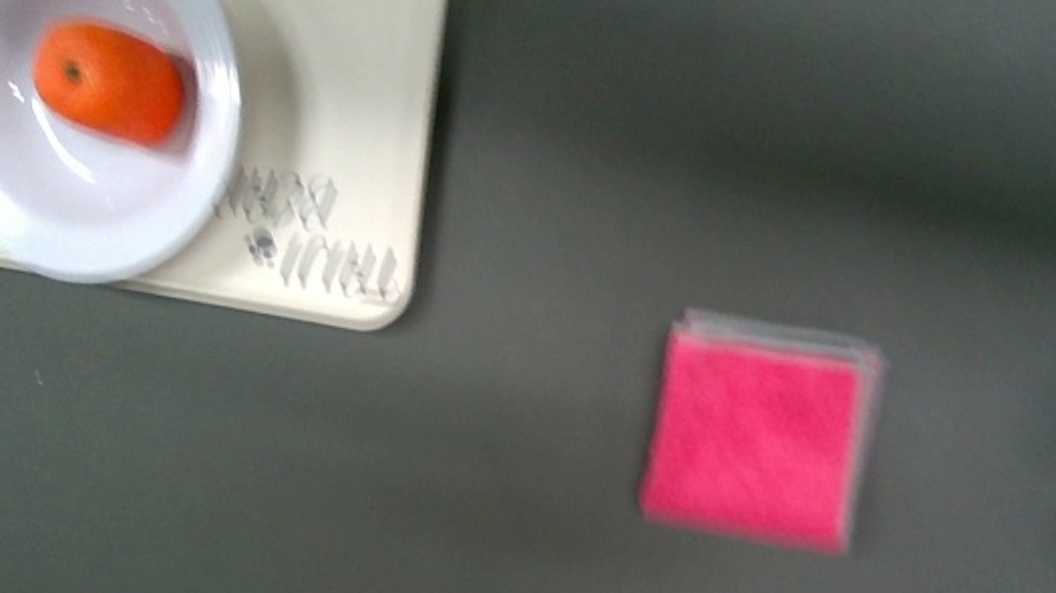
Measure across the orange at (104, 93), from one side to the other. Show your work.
True size ≈ 5.8 cm
Edges: (91, 127), (129, 34)
Size in pixels = √((129 - 91)² + (127 - 34)²) = 100 px
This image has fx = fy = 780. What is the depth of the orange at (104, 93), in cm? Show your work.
Distance = focal length × true size / size in pixels = 780 × 5.8 / 100 = 45.2 cm
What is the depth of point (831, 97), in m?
0.436
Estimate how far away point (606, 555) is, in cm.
49.4
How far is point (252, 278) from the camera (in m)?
0.498
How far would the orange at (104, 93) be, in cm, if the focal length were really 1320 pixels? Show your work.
Distance = focal length × true size / size in pixels = 1320 × 5.8 / 100 = 76.6 cm
